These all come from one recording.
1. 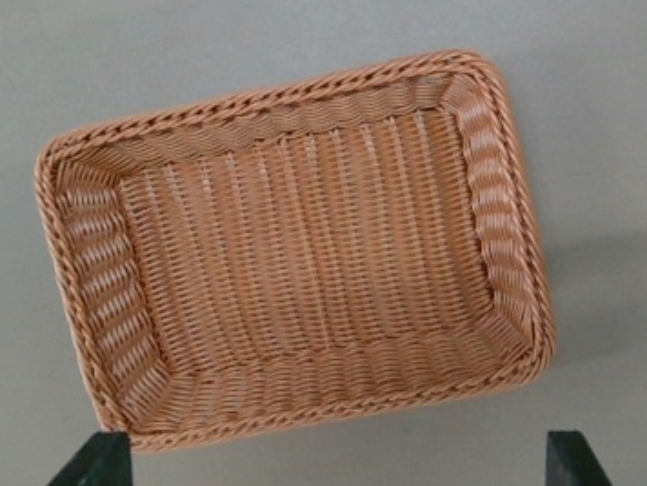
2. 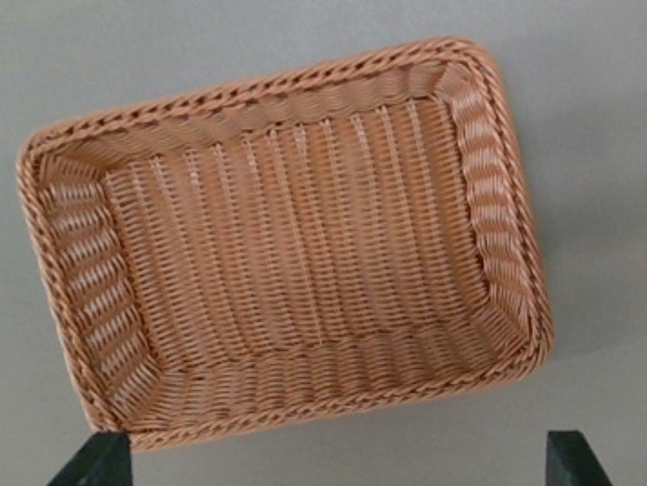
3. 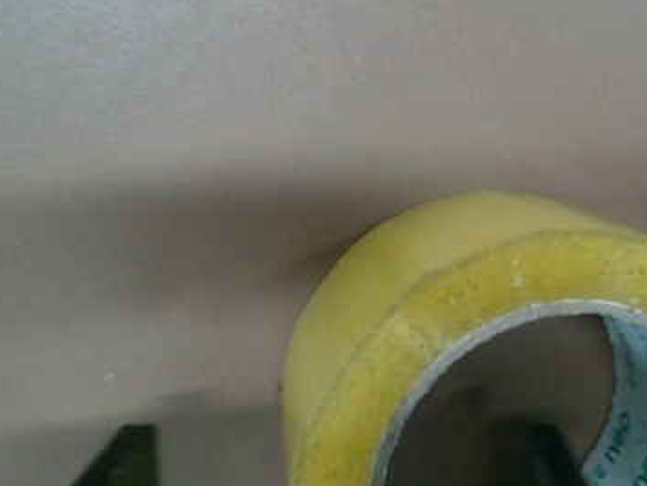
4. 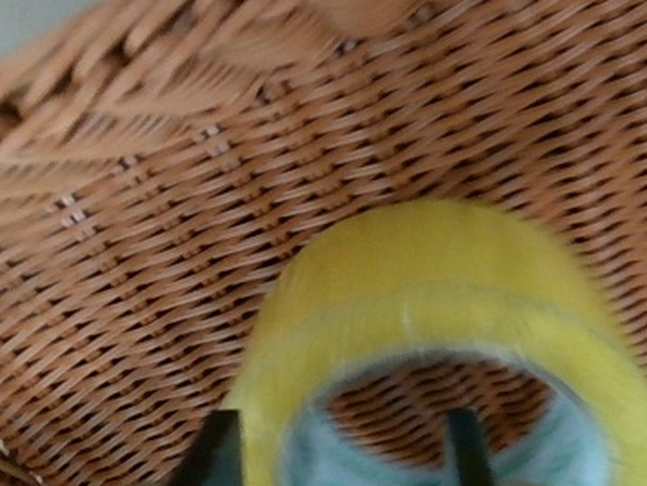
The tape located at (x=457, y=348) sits 0.156 m from the camera.
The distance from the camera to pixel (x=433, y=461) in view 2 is 0.577 m.
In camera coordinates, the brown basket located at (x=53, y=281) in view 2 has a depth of 0.517 m.
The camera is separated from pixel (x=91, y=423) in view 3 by 0.179 m.
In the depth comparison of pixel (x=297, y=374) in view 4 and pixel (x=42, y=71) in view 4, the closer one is pixel (x=42, y=71) in view 4.
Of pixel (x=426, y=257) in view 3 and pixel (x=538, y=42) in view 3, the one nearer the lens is pixel (x=426, y=257) in view 3.
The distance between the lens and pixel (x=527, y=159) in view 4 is 0.190 m.
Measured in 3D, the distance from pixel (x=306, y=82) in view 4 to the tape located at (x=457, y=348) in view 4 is 0.075 m.
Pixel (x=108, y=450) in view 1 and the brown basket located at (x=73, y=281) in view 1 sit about 0.406 m from each other.
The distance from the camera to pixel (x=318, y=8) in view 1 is 0.532 m.
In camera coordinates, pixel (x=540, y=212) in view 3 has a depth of 0.152 m.
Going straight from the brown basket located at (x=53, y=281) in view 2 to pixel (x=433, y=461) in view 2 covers 0.321 m.
